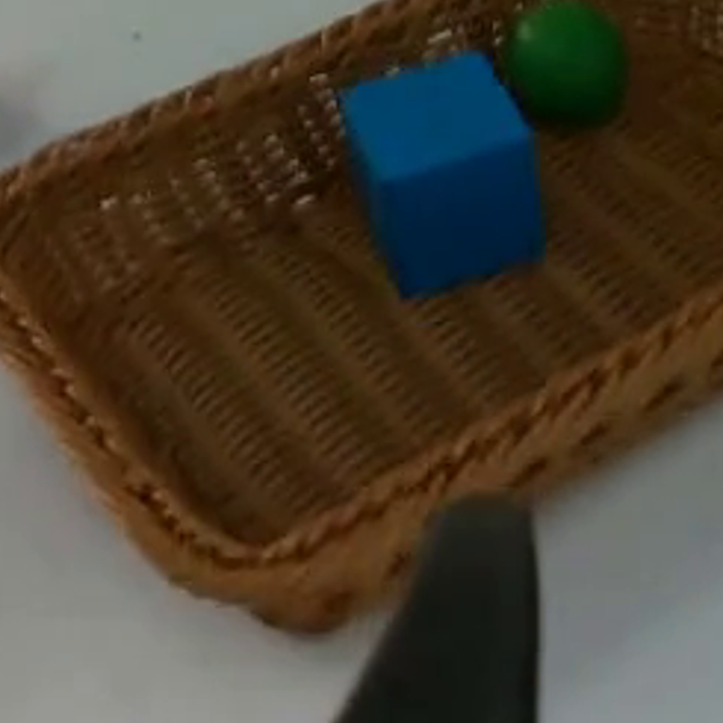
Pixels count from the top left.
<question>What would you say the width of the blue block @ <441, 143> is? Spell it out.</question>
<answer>five centimetres</answer>
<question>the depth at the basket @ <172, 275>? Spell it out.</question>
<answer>fifty-eight centimetres</answer>
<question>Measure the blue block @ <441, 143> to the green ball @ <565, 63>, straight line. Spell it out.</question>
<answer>eight centimetres</answer>
